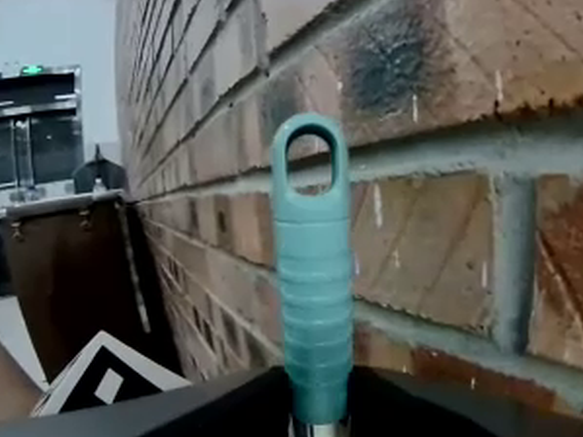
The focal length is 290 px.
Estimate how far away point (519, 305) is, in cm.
6.9
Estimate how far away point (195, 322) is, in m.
0.47
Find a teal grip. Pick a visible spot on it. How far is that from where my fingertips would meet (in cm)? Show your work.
Where the fingertips would meet: pixel (302, 365), depth ~ 10.7 cm
Teal grip: pixel (309, 223), depth ~ 8.9 cm
Ahead = object depth - fingertip depth = 8.9 - 10.7 = -1.8 cm
Right of the fingertips ~ 0.3 cm
Down from the fingertips ~ -5.4 cm
Distance = sqrt(ahead**2 + right**2 + down**2) = sqrt((-1.8)**2 + 0.3**2 + (-5.4)**2) = 5.7 cm
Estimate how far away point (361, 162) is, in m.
0.11
